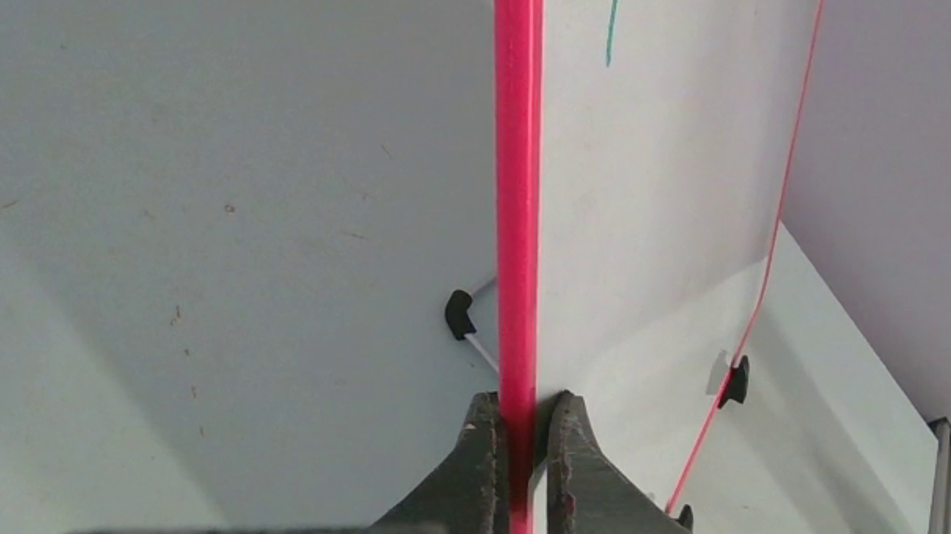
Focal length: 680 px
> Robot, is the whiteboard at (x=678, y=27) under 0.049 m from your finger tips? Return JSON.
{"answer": false}
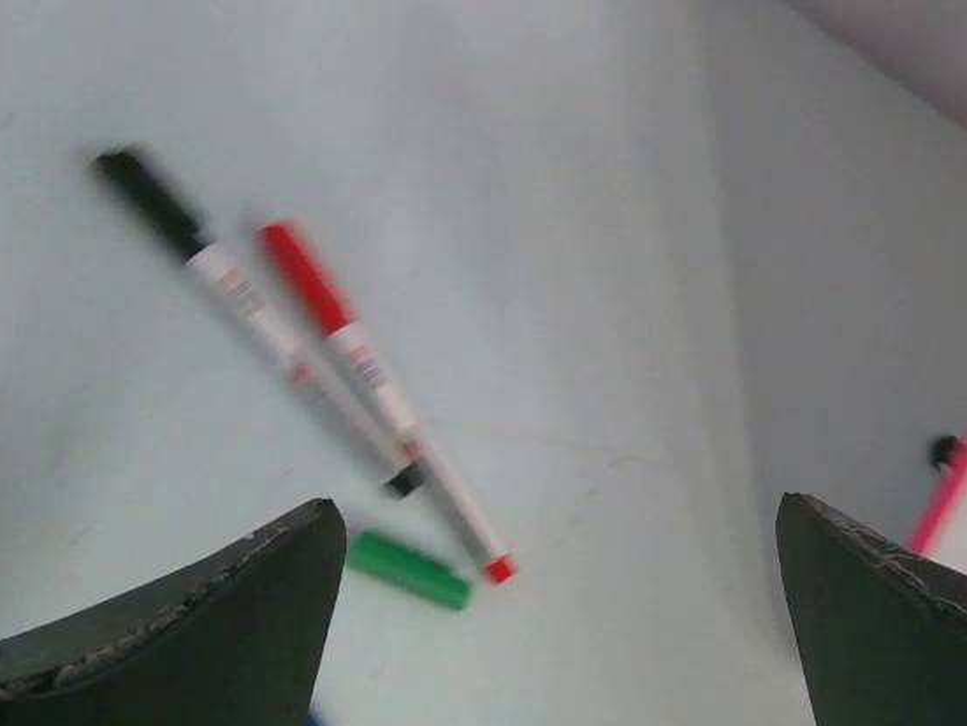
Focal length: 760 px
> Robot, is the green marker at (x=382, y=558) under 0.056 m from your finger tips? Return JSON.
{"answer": false}
